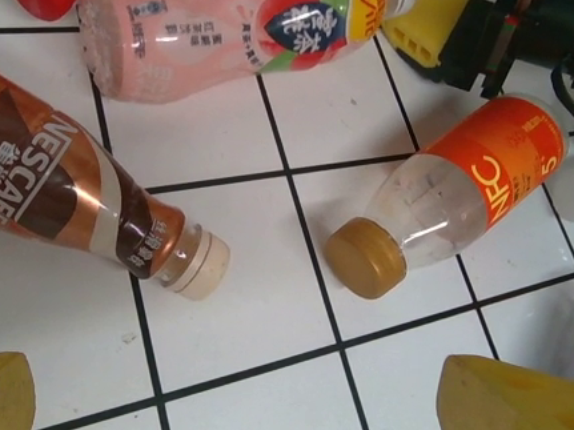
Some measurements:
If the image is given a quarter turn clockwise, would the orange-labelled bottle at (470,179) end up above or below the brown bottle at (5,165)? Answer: below
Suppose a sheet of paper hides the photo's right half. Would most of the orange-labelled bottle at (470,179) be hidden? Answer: yes
